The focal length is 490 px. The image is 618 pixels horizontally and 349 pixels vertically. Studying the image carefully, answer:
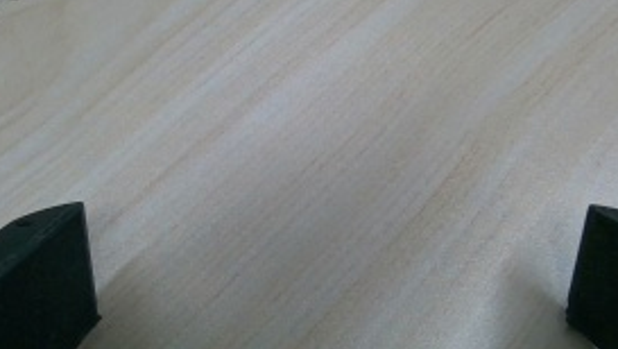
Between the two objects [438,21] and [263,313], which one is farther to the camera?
[438,21]

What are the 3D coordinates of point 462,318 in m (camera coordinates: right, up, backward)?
(0.030, -0.028, -0.096)

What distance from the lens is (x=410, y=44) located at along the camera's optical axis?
5.09 inches

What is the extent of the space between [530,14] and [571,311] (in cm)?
8.1

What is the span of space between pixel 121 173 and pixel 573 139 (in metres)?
0.104

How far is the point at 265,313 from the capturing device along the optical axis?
95mm

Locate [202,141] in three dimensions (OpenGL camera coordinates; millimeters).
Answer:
(-25, 8, -113)

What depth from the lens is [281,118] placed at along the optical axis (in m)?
0.117

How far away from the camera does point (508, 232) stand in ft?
0.344

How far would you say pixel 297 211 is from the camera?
4.14 inches

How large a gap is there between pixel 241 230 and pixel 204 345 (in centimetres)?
2.4

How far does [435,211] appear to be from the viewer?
0.107 meters

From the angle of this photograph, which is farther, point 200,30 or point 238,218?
point 200,30

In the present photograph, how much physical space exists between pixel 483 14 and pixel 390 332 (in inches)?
3.54

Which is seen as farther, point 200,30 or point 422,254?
point 200,30

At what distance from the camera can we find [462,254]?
0.335 feet

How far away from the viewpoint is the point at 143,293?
0.313ft

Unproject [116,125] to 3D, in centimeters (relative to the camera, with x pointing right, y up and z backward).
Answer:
(-4.5, 1.1, -11.4)

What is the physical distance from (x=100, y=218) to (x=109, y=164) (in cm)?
1.3

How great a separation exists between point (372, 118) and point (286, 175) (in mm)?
25

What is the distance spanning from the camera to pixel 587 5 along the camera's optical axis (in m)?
0.139
